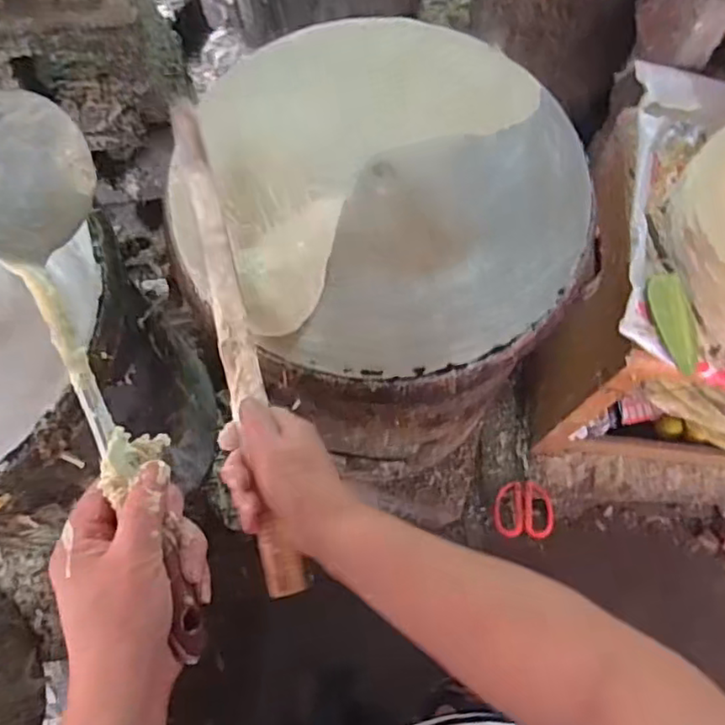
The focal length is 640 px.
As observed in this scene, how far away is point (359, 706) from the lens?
3.825ft

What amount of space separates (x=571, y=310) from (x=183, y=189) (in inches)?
25.13

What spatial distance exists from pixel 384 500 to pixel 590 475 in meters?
0.399

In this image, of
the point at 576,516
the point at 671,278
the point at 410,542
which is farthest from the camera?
the point at 576,516

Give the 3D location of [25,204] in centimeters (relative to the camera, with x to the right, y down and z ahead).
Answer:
(-21.4, -10.0, 40.4)

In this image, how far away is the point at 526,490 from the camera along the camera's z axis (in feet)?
3.793

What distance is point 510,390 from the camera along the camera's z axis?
4.009ft

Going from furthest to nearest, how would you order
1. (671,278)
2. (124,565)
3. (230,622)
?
(230,622)
(671,278)
(124,565)

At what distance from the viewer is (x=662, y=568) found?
128.0 cm

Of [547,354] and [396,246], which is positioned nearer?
[396,246]

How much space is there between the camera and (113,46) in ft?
2.631

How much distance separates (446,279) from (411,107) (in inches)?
7.06

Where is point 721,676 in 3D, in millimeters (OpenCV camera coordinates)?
(686, 601, 1216)

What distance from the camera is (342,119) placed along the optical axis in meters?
0.591

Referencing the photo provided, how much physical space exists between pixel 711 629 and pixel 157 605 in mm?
1258

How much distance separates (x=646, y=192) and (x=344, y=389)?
513 millimetres

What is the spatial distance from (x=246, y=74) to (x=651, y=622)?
1248 mm

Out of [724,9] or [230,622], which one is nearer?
[724,9]

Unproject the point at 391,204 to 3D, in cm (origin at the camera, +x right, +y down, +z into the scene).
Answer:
(2.6, -13.9, 55.9)

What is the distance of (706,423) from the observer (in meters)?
1.116

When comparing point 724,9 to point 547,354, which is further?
point 547,354

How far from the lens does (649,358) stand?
713mm

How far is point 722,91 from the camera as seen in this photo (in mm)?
852
